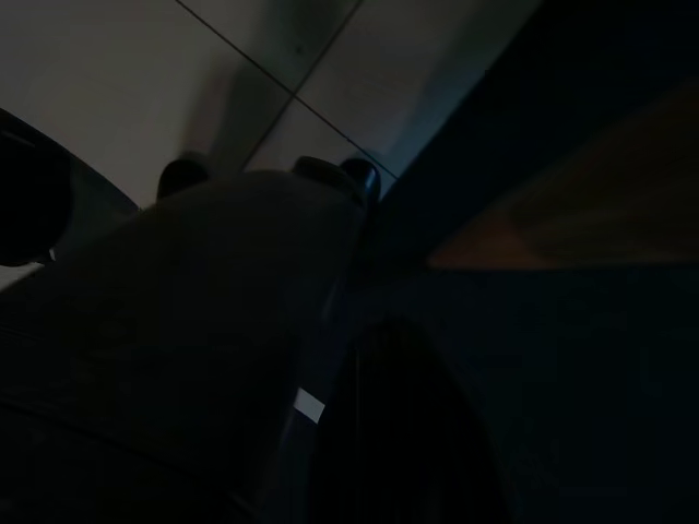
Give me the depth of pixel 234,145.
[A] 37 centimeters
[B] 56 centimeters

B

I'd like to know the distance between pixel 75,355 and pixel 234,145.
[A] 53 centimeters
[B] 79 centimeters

A

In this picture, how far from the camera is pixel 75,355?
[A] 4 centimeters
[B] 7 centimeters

B

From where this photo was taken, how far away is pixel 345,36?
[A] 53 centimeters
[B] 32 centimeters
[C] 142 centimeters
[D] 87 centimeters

A

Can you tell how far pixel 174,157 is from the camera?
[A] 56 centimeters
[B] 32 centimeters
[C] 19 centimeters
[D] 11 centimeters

A

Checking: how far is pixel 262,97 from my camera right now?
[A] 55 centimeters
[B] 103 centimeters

A

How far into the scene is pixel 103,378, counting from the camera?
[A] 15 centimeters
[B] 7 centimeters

B

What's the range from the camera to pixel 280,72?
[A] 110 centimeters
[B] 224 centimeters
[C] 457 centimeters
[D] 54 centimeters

D

